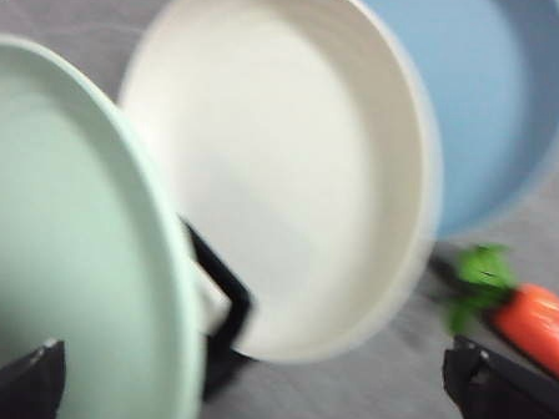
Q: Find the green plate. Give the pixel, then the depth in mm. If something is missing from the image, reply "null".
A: (26,278), 246 mm
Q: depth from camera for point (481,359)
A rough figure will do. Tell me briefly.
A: Roughly 118 mm from the viewpoint.
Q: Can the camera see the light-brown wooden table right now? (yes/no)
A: No
